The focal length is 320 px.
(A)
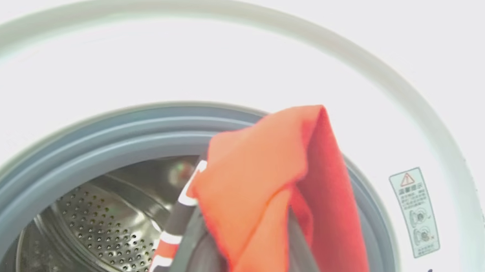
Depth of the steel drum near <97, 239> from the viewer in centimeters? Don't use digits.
sixty-one centimetres
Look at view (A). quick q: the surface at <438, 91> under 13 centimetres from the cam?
no
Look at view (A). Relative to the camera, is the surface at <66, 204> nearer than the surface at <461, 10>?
no
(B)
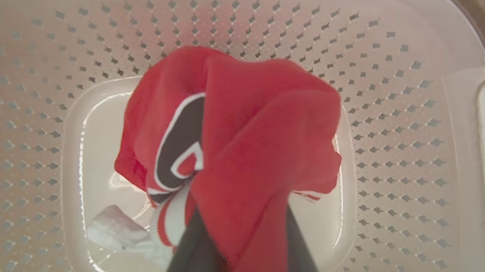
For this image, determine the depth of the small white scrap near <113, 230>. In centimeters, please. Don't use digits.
twenty-eight centimetres
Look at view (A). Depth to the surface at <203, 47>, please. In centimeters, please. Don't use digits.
twenty centimetres
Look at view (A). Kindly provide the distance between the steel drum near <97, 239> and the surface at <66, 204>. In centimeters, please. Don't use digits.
nine centimetres
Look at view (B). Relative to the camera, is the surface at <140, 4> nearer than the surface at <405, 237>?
yes
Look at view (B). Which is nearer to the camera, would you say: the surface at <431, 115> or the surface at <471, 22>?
the surface at <471, 22>
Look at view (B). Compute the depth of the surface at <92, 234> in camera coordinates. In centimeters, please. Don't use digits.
twenty-eight centimetres
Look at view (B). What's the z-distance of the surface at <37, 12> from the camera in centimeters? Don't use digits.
seventeen centimetres
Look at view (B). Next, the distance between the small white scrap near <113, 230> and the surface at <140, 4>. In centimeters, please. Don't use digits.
nineteen centimetres
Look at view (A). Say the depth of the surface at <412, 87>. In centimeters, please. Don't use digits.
twenty-one centimetres
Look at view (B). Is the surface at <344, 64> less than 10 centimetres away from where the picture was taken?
no
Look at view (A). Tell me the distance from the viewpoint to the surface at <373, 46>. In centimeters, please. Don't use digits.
twenty centimetres
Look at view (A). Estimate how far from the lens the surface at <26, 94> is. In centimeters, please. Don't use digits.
nineteen centimetres
